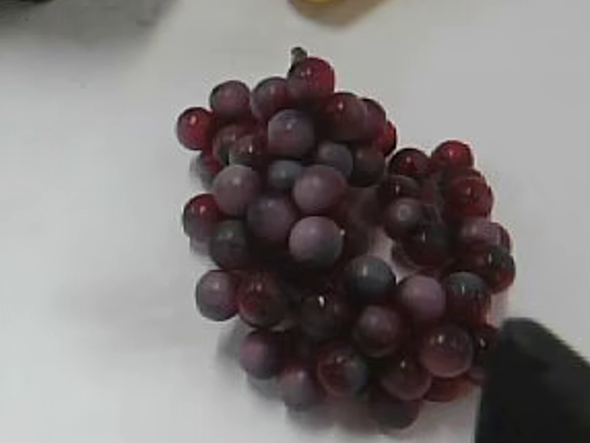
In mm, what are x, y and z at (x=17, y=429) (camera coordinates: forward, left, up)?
(383, 106, -79)

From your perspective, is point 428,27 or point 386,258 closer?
point 386,258

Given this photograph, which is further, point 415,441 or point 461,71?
point 461,71

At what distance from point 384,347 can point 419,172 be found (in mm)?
84

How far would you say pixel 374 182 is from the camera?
39.3 centimetres

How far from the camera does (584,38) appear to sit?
495 mm

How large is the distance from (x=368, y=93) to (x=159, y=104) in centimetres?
10.0

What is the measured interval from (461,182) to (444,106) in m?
0.09

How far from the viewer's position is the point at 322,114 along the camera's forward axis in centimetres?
39.6

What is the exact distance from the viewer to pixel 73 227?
0.44m

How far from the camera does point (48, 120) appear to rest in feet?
1.56

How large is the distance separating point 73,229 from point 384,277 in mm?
151

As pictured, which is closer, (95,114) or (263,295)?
(263,295)

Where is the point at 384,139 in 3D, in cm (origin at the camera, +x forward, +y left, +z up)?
(40.3, -3.5, 3.3)

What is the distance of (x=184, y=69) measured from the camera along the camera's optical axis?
49.3 centimetres

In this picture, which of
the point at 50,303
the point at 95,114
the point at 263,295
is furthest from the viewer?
the point at 95,114

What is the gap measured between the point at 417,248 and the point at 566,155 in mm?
109

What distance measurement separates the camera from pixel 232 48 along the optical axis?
501 millimetres

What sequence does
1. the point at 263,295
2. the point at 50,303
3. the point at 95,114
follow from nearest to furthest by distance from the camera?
the point at 263,295 < the point at 50,303 < the point at 95,114

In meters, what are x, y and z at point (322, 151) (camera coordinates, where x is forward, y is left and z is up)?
(0.385, -0.011, 0.027)

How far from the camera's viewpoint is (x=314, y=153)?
1.264ft

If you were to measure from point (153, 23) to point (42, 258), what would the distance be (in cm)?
15.1

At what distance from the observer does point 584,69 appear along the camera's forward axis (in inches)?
18.97
